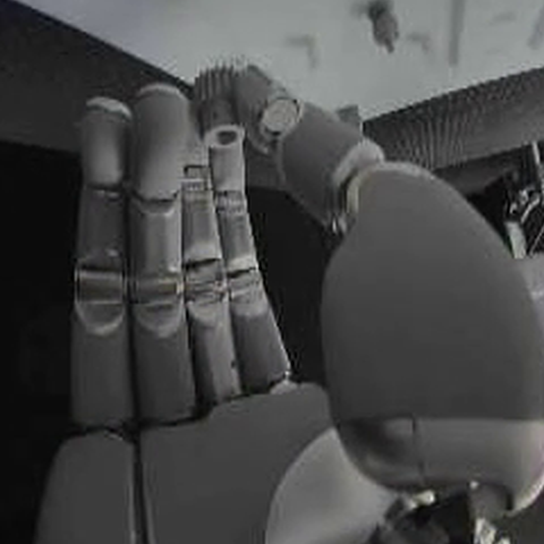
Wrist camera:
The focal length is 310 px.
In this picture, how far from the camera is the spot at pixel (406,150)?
Around 41.6 cm.
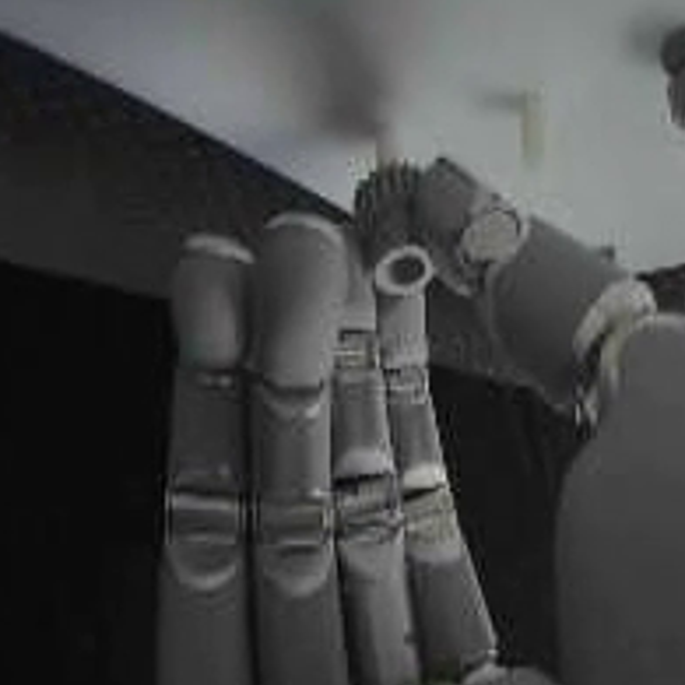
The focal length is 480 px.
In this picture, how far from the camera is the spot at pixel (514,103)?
Around 11.6 cm.
